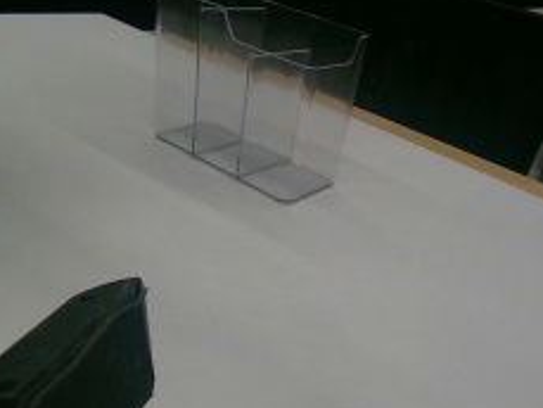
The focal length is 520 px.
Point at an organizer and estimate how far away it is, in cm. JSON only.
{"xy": [259, 62], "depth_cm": 29.4}
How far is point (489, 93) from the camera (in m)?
1.616
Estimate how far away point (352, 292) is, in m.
0.267
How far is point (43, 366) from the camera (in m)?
0.062
